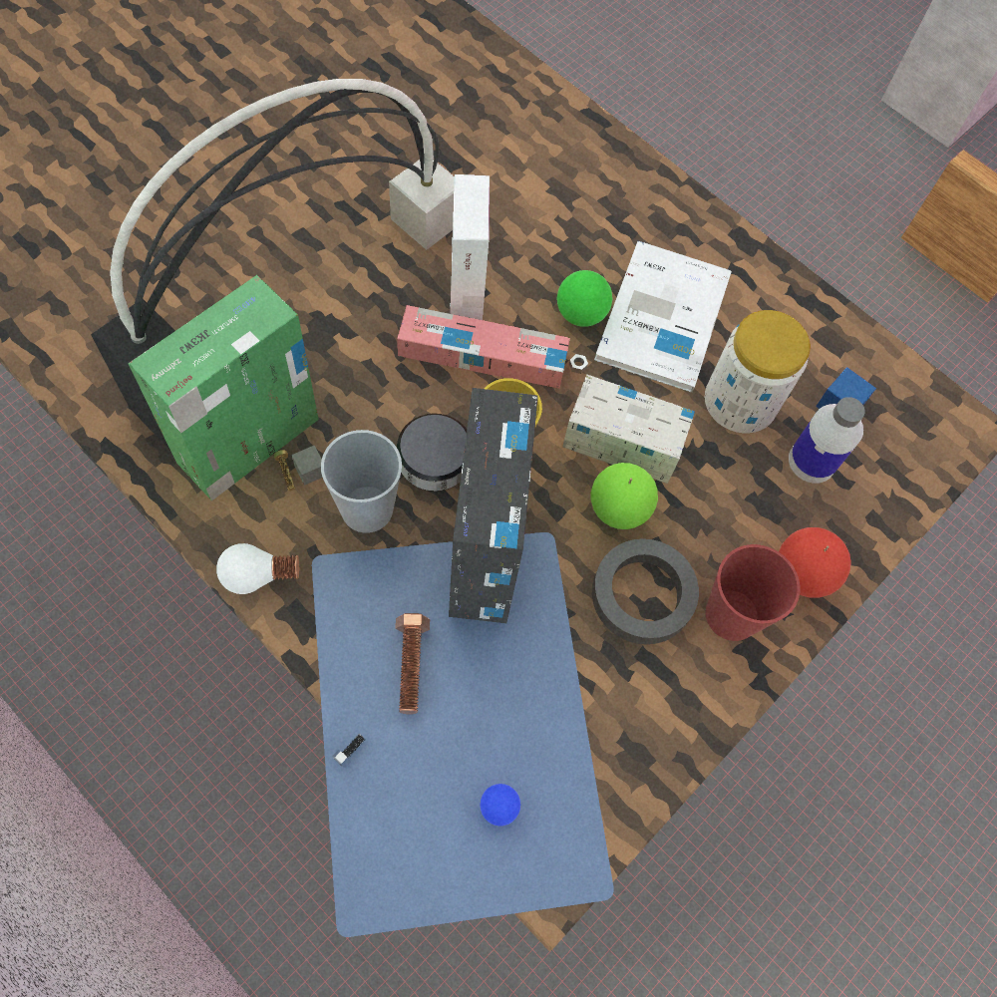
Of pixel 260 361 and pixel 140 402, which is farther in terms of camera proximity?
pixel 140 402

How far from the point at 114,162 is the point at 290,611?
2.161 ft

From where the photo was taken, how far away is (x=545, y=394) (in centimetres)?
125.8

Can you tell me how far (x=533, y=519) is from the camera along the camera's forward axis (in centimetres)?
119.0

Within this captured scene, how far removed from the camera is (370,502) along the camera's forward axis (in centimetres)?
107.2

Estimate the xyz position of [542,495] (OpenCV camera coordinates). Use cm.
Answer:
(5.0, -0.4, 120.3)

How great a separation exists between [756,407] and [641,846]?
49.2 cm

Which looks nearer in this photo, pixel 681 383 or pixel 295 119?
pixel 295 119

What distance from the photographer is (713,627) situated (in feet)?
3.738

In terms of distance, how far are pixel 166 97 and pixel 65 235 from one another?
0.823ft

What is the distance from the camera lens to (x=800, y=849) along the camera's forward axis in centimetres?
184.0

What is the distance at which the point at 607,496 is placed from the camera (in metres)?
1.142

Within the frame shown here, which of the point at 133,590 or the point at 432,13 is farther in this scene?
the point at 133,590

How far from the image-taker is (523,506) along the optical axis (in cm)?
95.4

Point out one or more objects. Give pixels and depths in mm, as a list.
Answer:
- bulb [252, 568]: 1096 mm
- book [663, 316]: 1297 mm

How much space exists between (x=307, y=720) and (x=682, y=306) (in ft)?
3.361

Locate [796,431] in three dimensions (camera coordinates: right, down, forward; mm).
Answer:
(354, -80, 1258)

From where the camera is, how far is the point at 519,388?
116.9 centimetres
